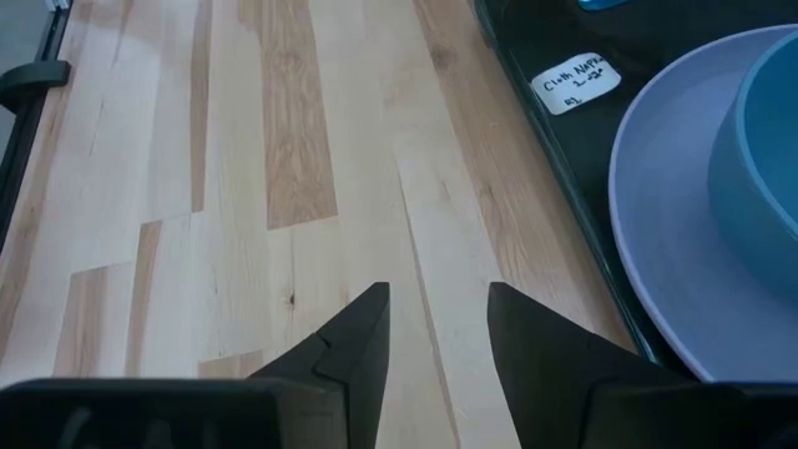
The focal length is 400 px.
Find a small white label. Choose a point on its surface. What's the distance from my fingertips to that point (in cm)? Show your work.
Where the fingertips would meet: pixel (445, 297), depth: about 10.9 cm
Small white label: pixel (582, 79), depth: about 26.9 cm
Ahead = object depth - fingertip depth = 26.9 - 10.9 = 16.0 cm
Right of the fingertips: about 10.9 cm
Down from the fingertips: about -12.1 cm
Distance = sqrt(ahead^2 + right^2 + down^2) = sqrt(16.0^2 + 10.9^2 + (-12.1)^2) = 22.8 cm
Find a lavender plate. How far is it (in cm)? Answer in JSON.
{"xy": [727, 323], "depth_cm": 18.7}
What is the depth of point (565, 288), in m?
0.217
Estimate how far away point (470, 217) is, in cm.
24.4
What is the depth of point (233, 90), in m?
0.324
